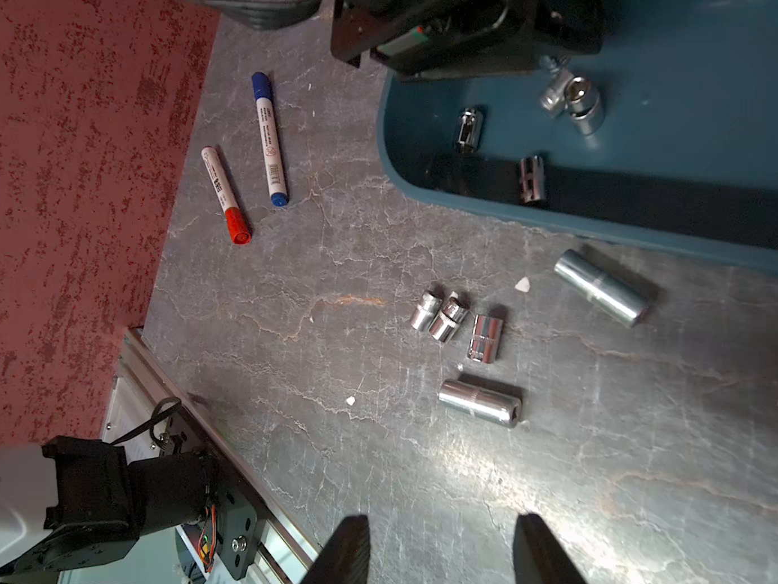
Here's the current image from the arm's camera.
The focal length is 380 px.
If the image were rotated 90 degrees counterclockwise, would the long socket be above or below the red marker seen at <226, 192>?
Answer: above
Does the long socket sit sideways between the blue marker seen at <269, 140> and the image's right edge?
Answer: yes
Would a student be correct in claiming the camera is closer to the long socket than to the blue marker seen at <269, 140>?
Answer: yes
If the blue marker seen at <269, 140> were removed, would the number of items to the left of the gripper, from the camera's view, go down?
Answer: yes
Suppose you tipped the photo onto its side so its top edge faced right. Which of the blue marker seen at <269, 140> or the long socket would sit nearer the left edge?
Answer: the long socket
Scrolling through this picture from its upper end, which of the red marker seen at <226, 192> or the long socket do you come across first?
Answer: the red marker
